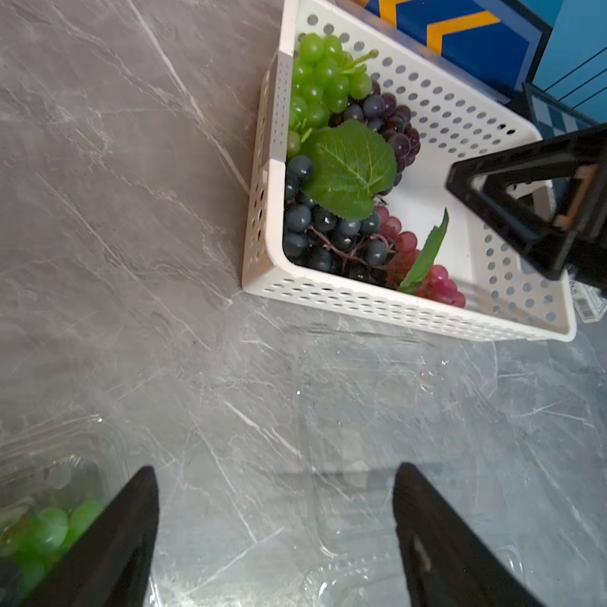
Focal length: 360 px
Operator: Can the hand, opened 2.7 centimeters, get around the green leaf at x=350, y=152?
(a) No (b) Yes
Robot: (a) No
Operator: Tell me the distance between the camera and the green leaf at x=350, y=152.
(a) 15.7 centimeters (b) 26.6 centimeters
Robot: (b) 26.6 centimeters
